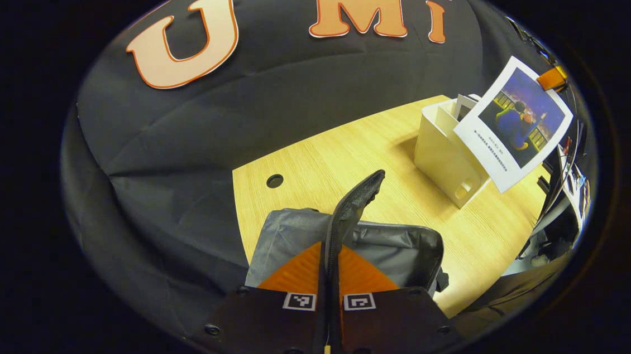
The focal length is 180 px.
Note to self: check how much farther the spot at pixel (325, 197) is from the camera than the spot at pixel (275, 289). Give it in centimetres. 41.8 centimeters
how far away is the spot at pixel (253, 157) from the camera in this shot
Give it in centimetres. 63.8 centimeters
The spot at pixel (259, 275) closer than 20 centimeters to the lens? no
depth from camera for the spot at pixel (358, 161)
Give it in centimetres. 55.9 centimeters
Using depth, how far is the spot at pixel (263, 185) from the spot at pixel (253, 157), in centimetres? 15.0 centimeters
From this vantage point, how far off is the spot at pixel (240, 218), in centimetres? 49.7 centimeters
